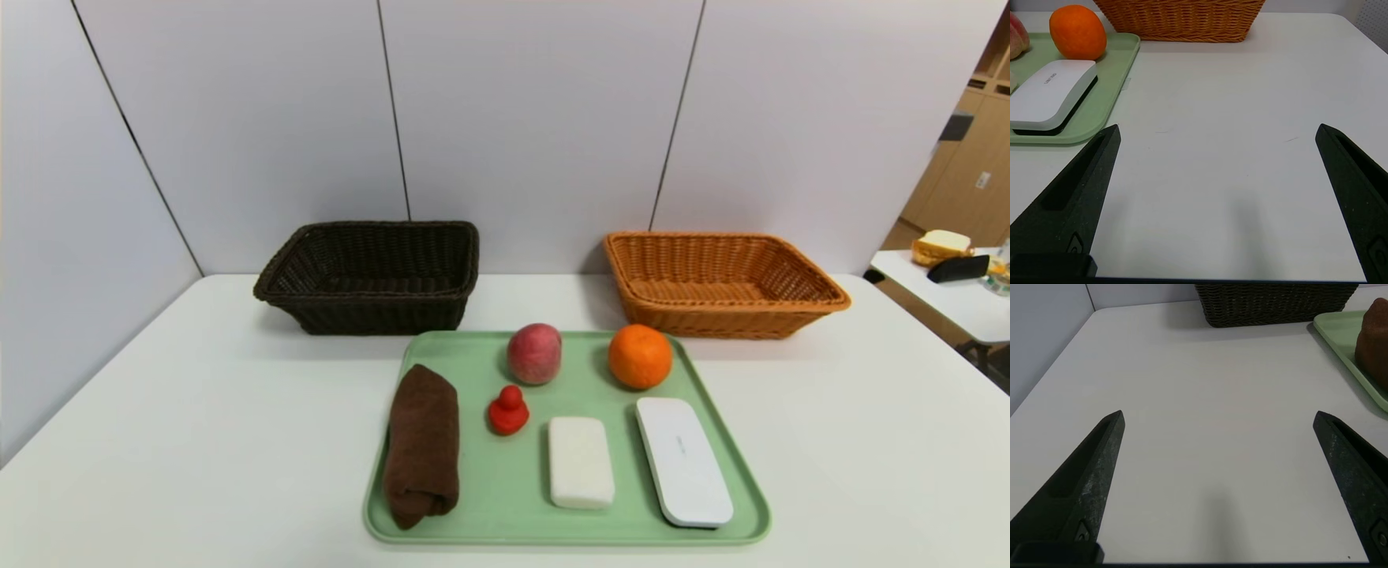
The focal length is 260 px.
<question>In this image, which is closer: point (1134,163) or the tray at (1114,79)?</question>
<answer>point (1134,163)</answer>
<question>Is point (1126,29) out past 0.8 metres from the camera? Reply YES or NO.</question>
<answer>NO</answer>
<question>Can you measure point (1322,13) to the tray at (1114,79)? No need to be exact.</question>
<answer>0.49 metres</answer>
